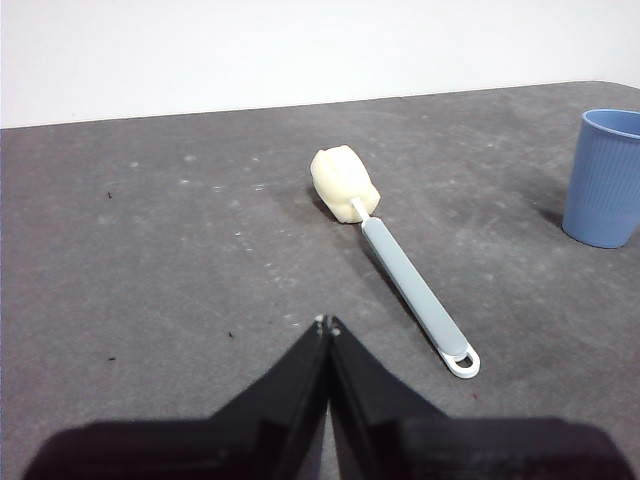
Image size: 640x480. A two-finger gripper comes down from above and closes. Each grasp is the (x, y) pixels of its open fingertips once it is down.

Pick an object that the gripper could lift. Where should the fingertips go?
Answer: [[359, 288], [447, 286]]

